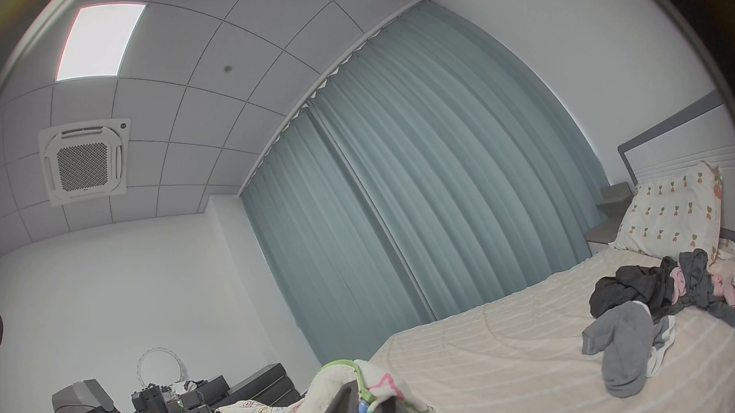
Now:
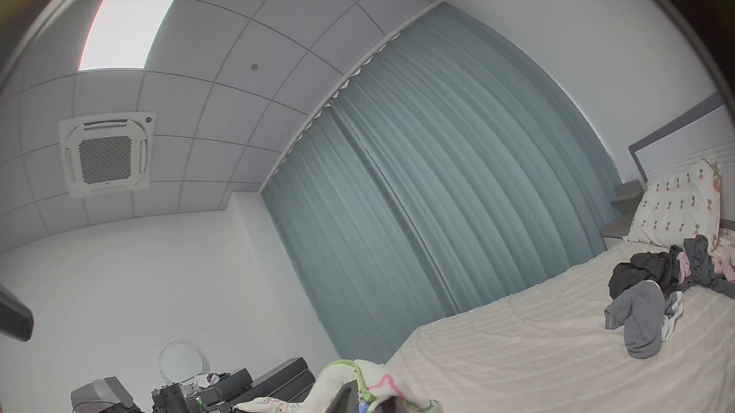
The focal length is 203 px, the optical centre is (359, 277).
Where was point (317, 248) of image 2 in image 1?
[294, 252]
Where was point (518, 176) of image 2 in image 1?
[497, 179]
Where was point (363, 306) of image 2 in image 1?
[340, 312]
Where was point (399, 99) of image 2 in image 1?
[375, 100]
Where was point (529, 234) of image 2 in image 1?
[508, 240]
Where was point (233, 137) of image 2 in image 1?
[209, 140]
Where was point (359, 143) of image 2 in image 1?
[335, 145]
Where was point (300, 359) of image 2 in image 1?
[278, 365]
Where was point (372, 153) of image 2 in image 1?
[347, 156]
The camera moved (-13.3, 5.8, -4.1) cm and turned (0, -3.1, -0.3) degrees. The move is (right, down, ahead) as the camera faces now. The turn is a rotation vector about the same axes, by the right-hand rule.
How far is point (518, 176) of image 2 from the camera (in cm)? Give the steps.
Match in image 1: (497, 179)
Lens distortion: too large to triangulate
Depth: about 114.8 cm
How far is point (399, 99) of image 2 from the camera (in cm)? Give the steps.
Match in image 1: (375, 100)
Lens distortion: too large to triangulate
Depth: about 144.6 cm
